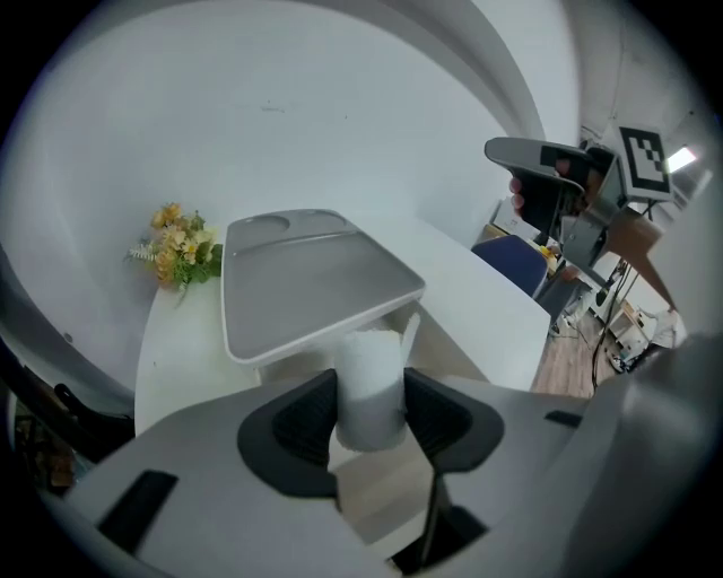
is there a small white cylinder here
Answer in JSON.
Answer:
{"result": true}
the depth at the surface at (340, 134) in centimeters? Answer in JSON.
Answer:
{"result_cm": 33.8}
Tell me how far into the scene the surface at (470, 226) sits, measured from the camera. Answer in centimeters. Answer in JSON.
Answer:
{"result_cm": 100.1}
